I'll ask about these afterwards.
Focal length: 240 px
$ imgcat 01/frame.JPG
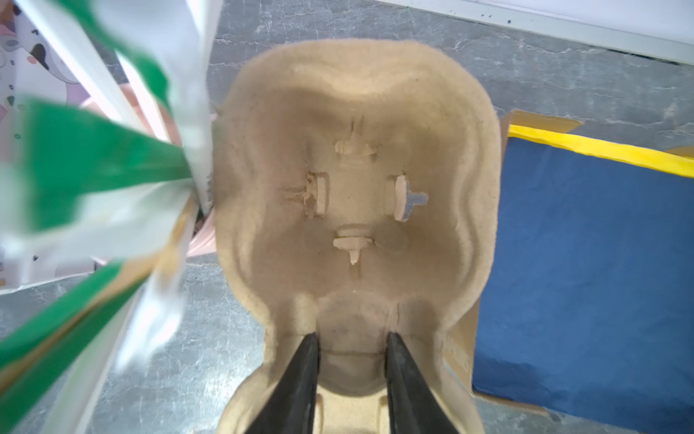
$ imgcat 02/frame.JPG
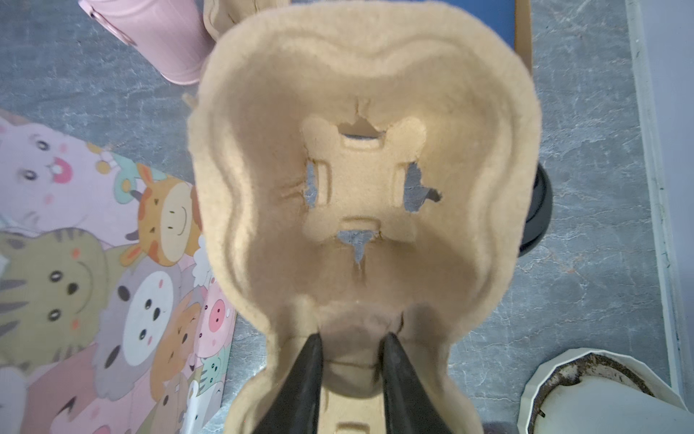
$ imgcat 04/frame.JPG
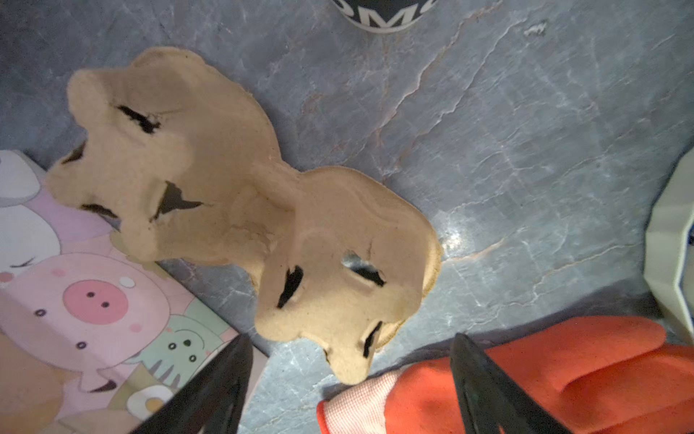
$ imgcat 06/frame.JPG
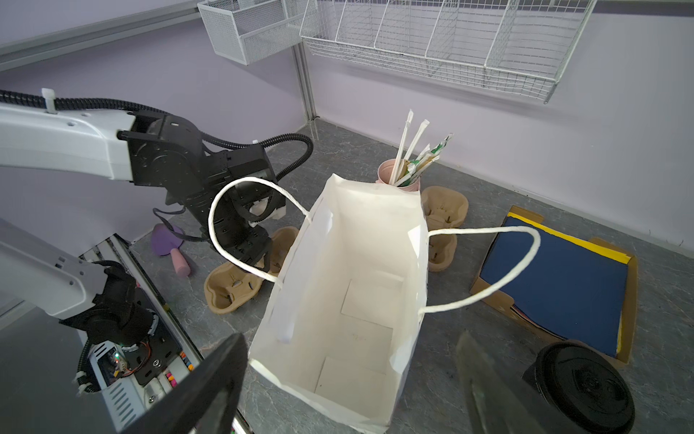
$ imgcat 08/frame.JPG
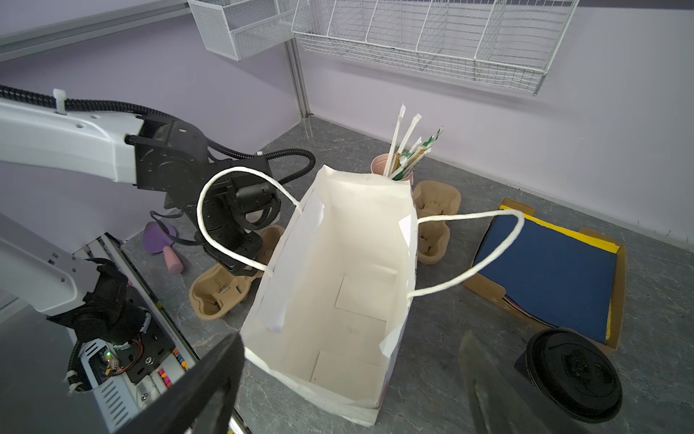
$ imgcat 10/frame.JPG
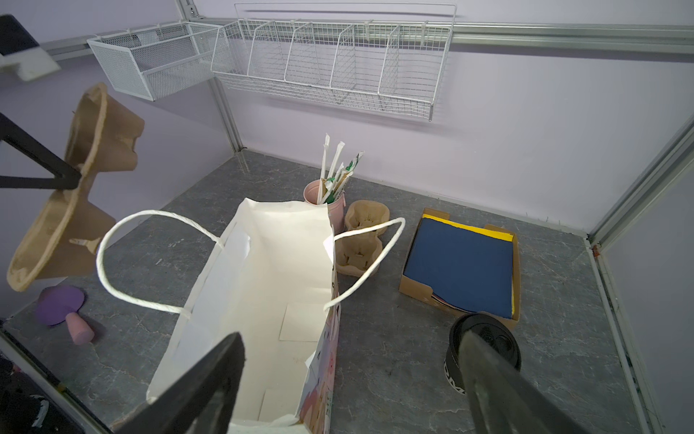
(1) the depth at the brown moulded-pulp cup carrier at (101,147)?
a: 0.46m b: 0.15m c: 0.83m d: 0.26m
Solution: d
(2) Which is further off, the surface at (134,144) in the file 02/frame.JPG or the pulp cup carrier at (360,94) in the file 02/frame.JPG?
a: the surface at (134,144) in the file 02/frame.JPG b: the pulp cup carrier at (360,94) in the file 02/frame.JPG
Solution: a
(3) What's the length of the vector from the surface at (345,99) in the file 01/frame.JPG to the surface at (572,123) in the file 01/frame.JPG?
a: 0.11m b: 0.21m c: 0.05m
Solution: b
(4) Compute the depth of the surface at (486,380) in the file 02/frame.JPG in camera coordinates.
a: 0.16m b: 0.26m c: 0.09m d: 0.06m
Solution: b
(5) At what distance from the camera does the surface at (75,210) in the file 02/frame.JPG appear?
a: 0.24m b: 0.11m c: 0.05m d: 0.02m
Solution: b
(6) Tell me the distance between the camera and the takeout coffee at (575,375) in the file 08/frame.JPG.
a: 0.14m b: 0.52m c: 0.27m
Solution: c
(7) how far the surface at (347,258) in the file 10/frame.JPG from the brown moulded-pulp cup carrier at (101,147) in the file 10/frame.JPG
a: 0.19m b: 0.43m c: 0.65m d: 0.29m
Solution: b
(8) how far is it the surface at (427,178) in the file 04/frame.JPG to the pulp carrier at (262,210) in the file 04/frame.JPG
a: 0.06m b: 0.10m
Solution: b
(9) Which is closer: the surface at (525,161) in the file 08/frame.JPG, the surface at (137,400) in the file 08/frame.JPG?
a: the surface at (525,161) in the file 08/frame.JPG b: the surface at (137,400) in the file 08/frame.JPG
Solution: b
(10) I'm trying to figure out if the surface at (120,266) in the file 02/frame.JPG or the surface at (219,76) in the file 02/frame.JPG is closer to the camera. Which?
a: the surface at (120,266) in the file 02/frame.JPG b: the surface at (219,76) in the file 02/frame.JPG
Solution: b
